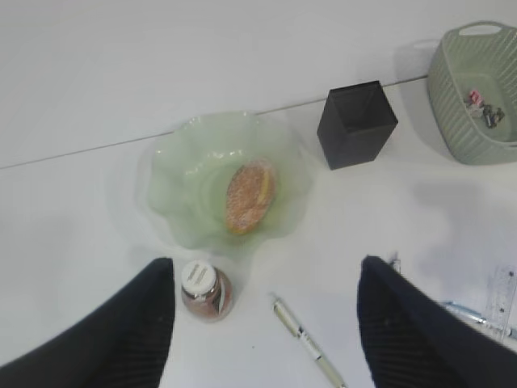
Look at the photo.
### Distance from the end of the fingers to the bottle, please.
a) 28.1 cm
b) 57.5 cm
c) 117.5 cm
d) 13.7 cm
a) 28.1 cm

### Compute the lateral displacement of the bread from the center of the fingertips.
left 1.3 cm

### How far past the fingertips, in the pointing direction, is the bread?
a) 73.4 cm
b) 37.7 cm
b) 37.7 cm

